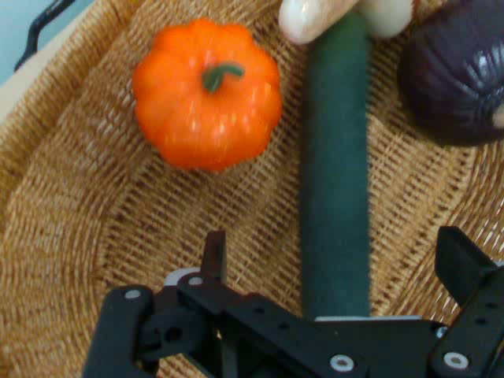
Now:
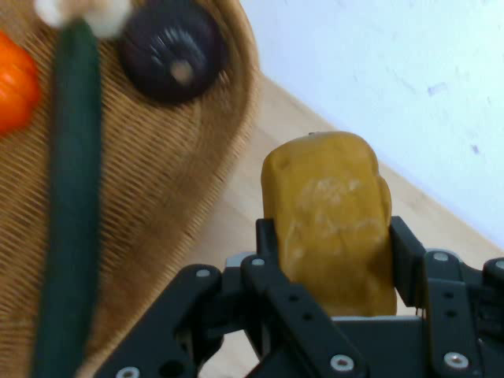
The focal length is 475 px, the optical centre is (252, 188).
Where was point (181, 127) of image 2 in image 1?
[450, 169]
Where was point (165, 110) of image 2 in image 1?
[430, 145]
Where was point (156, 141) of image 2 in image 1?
[413, 186]
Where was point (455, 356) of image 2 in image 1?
on the gripper
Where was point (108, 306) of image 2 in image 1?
out of view
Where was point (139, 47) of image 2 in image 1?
[449, 70]
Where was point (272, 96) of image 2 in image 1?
out of view
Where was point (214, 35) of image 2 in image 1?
out of view
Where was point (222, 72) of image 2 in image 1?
out of view
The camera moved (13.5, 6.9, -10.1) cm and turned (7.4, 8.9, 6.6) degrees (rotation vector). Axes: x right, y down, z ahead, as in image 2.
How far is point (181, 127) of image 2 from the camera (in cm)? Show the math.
Match in image 1: (450, 169)
Lens distortion: small
Without the rotation = (450, 169) rotated by (-7.4, -8.9, -6.6) degrees = (368, 212)
Parallax in x = 368 - 181 = 187 px
Pixels from centre = 368 - 252 = 116 px
Depth = (focal length * move right - pixels from centre * move ahead) / parallax = (475 * 13.5 - 116 * (-10.1)) / 187 = (6412.5 - (-1171.6)) / 187 = 7584.1 / 187 = 40.6 cm
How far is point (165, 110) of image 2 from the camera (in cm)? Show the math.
Match in image 1: (430, 145)
Lens distortion: small
Without the rotation = (430, 145) rotated by (-7.4, -8.9, -6.6) degrees = (347, 192)
Parallax in x = 347 - 165 = 182 px
Pixels from centre = 347 - 252 = 95 px
Depth = (focal length * move right - pixels from centre * move ahead) / parallax = (475 * 13.5 - 95 * (-10.1)) / 182 = (6412.5 - (-959.5)) / 182 = 7372 / 182 = 40.5 cm
